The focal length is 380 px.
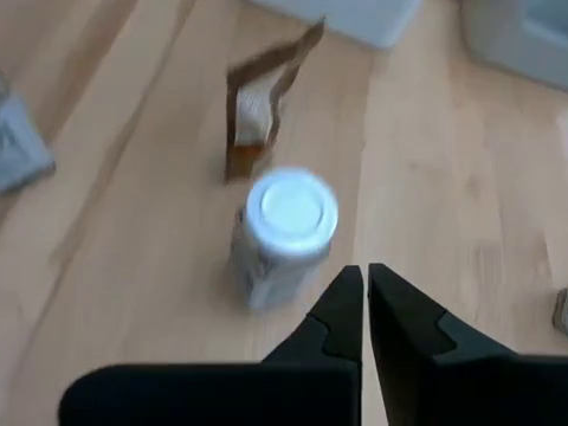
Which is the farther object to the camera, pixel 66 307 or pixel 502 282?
pixel 502 282

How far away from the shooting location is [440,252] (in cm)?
31.1

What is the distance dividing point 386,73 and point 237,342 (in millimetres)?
307

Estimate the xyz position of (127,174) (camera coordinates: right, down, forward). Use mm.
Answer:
(-113, -28, 291)

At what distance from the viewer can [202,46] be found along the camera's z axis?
0.362m

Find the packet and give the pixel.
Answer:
[266, 101]

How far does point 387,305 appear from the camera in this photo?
7.6 cm

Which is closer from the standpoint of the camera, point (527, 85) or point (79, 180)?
point (79, 180)

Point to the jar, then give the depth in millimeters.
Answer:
[284,231], 175 millimeters

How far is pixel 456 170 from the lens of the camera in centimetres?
35.5

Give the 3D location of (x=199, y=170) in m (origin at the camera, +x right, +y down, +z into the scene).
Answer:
(-0.064, -0.032, 0.303)

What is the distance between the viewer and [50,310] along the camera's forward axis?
242 millimetres

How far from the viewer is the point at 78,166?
0.287 m

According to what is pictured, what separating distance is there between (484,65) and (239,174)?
1.125ft

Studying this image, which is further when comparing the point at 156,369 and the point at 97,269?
the point at 97,269

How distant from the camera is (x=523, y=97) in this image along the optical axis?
16.89 inches

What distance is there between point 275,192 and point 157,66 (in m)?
0.221

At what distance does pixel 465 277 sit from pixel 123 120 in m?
0.303

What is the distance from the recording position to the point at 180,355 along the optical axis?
24.2 centimetres
